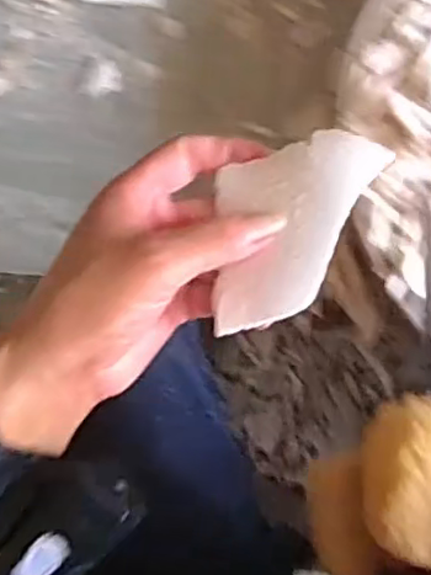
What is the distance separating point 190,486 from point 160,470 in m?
0.023

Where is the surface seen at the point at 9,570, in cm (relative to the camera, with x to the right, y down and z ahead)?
(-7.7, 10.6, 29.7)

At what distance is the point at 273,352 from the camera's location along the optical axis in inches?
30.69

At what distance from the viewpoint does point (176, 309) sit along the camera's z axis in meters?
0.348

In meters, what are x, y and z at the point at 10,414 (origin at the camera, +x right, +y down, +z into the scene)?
(-0.077, 0.047, 0.292)

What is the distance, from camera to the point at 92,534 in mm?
299

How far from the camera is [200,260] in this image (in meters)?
0.304

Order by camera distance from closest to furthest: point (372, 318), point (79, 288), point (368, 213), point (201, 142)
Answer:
point (79, 288), point (201, 142), point (368, 213), point (372, 318)

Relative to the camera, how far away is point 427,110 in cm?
38.4

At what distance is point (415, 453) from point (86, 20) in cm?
32.3

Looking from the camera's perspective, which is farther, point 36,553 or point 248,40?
point 248,40

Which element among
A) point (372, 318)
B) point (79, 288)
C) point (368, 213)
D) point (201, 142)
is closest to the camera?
point (79, 288)

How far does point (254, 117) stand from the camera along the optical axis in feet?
1.405

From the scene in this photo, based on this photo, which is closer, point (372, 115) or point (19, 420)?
point (19, 420)

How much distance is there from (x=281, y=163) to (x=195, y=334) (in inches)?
11.05

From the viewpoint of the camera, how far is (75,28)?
17.67 inches

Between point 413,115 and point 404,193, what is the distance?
1.79 inches

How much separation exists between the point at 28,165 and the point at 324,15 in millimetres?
201

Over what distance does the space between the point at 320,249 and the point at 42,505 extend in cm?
15.0

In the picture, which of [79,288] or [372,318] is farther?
[372,318]

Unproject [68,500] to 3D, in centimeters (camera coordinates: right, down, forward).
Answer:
(-5.5, 8.0, 29.5)

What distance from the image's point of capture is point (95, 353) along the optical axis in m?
0.297

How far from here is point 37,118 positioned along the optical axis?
0.455 meters
